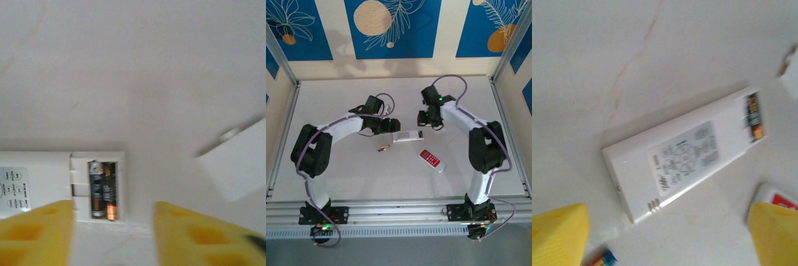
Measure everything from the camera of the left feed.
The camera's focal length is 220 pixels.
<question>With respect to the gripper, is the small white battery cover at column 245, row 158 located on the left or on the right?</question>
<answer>Right, as far as I can tell.</answer>
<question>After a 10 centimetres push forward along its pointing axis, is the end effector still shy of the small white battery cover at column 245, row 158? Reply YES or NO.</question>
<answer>NO.</answer>
